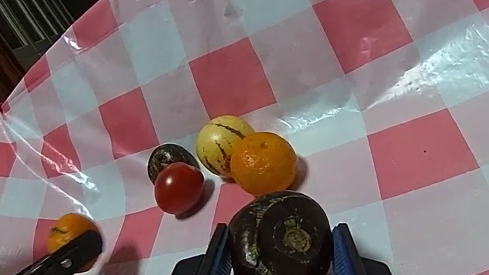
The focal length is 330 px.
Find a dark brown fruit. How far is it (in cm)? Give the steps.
Location: (281, 244)
Endpoints: (230, 253), (331, 240)
Size in the image = sqrt((331 - 230)^2 + (253 - 240)^2) = 102 px
Physical size: about 3.6 cm
Depth = focal length * physical size / size in the image = 330 * 3.6 / 102 = 11.6 cm
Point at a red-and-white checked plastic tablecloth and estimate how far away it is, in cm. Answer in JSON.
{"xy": [465, 38], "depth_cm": 18.9}
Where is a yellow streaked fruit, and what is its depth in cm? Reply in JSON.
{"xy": [222, 141], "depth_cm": 21.5}
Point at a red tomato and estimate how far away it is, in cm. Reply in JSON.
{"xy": [178, 189], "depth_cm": 22.0}
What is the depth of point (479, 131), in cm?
16.2
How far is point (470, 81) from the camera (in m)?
0.185
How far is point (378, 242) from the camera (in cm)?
14.7
